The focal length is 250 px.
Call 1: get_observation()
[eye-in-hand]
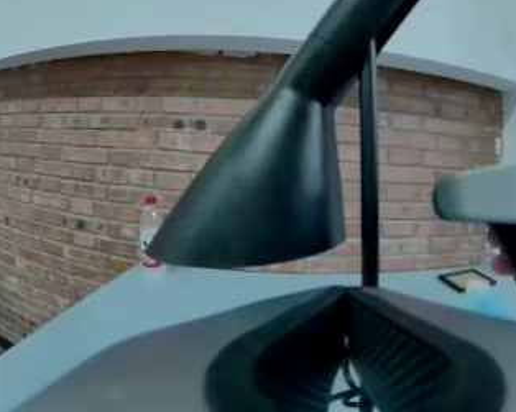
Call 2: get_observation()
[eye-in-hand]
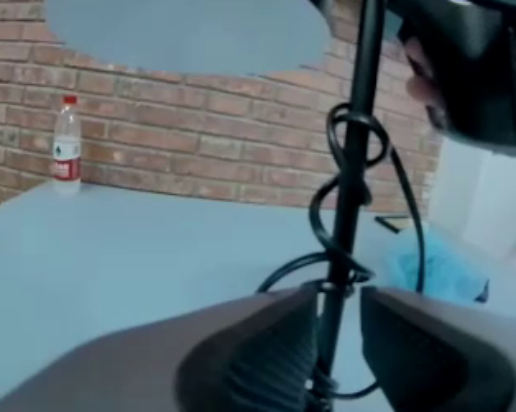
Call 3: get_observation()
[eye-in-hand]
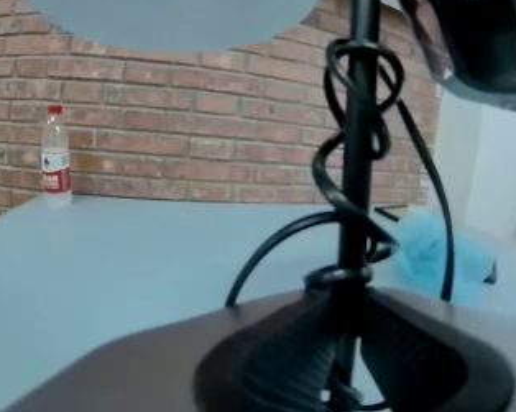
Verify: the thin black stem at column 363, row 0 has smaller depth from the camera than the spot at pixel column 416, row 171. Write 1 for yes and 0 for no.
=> 1
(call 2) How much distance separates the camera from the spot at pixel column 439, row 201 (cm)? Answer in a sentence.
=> Measured from the camera, the spot at pixel column 439, row 201 is 76.5 centimetres away.
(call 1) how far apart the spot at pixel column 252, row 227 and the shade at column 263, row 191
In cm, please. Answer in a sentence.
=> A string stretched from the spot at pixel column 252, row 227 to the shade at column 263, row 191 would measure 2.0 centimetres.
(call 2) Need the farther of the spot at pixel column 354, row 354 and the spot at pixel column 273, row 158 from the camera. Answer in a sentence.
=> Looking at the spot at pixel column 354, row 354 and the spot at pixel column 273, row 158, the one further back is the spot at pixel column 273, row 158.
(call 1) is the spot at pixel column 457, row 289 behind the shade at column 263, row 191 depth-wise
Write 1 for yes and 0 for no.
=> 1
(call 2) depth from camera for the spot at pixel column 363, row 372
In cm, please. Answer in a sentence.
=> The spot at pixel column 363, row 372 is at a depth of 24.1 centimetres.
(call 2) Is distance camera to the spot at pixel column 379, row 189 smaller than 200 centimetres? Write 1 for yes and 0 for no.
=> 1
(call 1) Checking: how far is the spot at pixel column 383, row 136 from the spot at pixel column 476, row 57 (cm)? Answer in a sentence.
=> The estimated distance from the spot at pixel column 476, row 57 to the spot at pixel column 383, row 136 is 39.9 centimetres.
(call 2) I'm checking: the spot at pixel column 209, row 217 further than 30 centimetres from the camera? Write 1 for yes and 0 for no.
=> 1
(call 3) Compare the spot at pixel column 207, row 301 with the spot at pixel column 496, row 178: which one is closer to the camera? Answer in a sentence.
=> Comparing the spot at pixel column 207, row 301 with the spot at pixel column 496, row 178, the nearer to the camera is the spot at pixel column 207, row 301.
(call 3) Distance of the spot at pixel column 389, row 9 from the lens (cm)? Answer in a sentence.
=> The spot at pixel column 389, row 9 lies at roughly 57.0 centimetres from the camera.
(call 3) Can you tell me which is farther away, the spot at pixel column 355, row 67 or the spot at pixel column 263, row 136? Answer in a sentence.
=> Between the spot at pixel column 263, row 136 and the spot at pixel column 355, row 67, the one that lies farther from the camera is the spot at pixel column 263, row 136.
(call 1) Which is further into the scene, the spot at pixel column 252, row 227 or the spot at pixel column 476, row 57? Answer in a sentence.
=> Of the spot at pixel column 252, row 227 and the spot at pixel column 476, row 57, the one sitting further away is the spot at pixel column 476, row 57.
